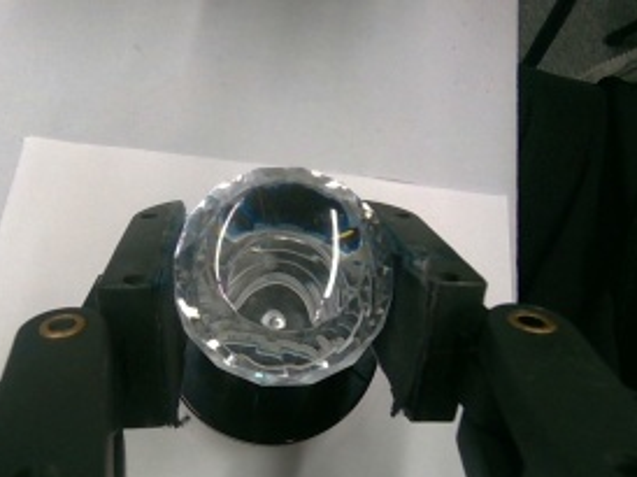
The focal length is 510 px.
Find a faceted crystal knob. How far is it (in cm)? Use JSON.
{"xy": [268, 310], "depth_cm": 9.5}
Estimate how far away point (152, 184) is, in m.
0.150
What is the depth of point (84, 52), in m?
0.165
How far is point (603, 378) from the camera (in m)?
0.065
